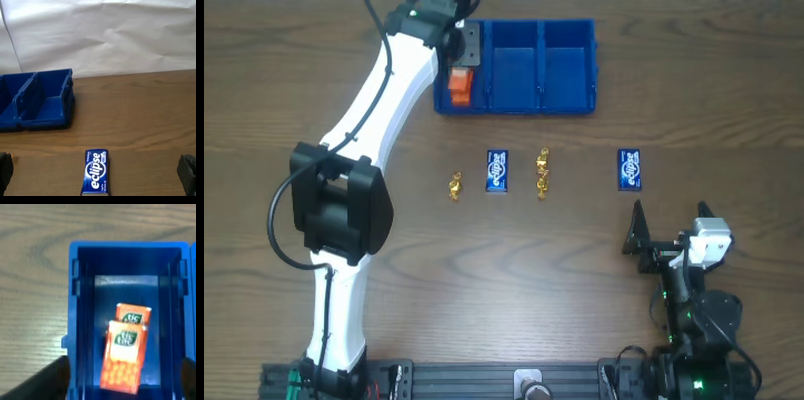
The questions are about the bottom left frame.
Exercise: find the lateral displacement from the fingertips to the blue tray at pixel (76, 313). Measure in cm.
3.9 centimeters left.

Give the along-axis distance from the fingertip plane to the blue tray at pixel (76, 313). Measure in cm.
4.7 centimeters.

